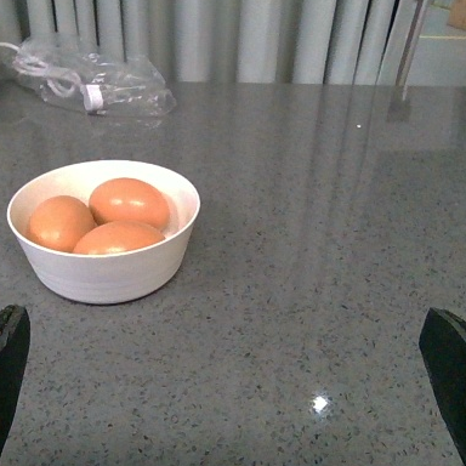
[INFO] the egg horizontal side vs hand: left
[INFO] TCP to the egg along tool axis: 210 millimeters
